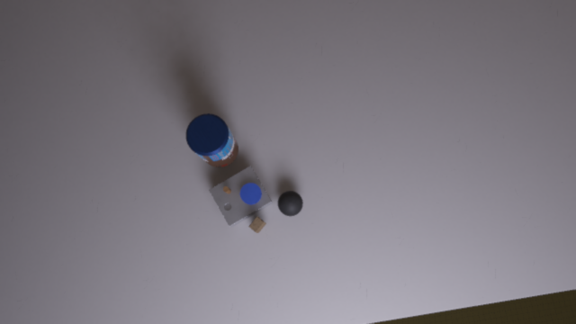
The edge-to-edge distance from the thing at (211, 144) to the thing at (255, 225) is 4.2 inches.
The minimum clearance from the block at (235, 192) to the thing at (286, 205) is 0.4 inches.
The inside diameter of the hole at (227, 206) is 0.5 inches.
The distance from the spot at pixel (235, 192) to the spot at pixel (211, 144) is 4.4 inches.
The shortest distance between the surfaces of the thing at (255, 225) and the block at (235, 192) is 0.4 inches.
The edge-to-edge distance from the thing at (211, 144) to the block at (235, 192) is 1.0 inches.
